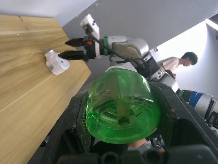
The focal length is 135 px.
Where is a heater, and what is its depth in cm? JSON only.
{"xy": [55, 63], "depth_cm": 37.0}
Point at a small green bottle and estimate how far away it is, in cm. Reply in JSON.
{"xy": [122, 109], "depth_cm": 7.4}
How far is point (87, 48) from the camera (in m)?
0.37
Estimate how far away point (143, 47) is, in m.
0.34
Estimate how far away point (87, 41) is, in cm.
36.4
